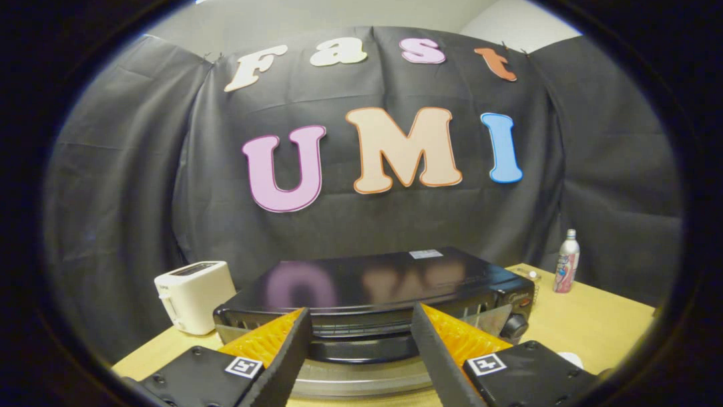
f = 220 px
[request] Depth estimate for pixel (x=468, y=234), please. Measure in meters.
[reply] 0.65m
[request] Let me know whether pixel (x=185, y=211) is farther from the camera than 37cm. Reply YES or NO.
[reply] YES
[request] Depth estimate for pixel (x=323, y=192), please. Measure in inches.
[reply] 25in
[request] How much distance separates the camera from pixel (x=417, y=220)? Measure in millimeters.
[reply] 644mm
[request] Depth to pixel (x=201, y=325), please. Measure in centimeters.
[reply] 30cm
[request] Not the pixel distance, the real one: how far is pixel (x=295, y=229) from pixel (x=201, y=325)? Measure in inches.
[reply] 17in
